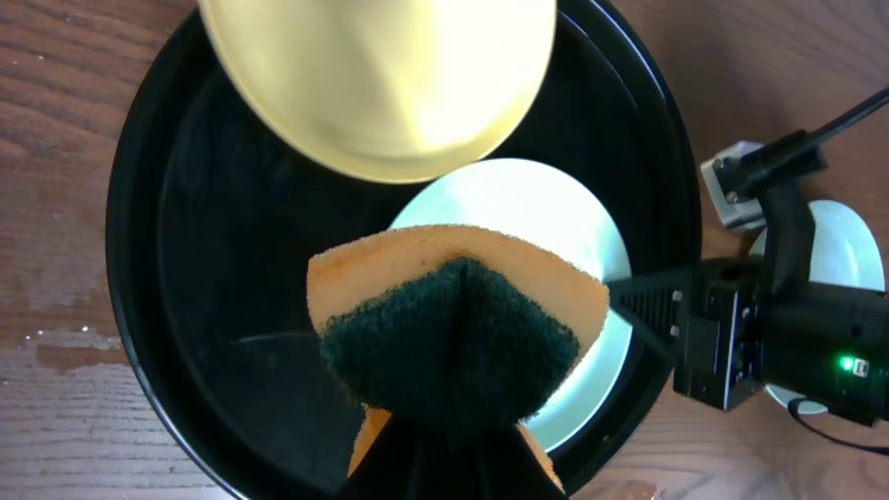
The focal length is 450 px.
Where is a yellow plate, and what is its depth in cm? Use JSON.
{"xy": [382, 70], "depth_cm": 24.6}
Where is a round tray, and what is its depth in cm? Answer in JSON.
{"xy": [182, 279], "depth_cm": 22.8}
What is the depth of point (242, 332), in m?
0.239
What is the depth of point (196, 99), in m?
0.226
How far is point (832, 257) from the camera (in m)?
0.419
